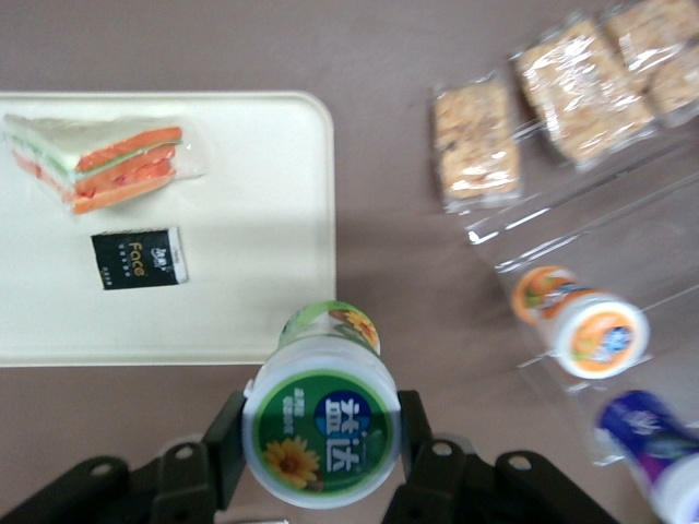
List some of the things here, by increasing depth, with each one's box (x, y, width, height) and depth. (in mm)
1. orange and white bottle: [511, 266, 139, 113]; 262 mm
2. wrapped sandwich: [4, 115, 178, 99]; 304 mm
3. wrapped cracker: [434, 76, 86, 135]; 349 mm
4. small black box: [92, 227, 96, 63]; 388 mm
5. white tray: [0, 93, 335, 274]; 414 mm
6. clear plastic tray: [466, 124, 233, 340]; 418 mm

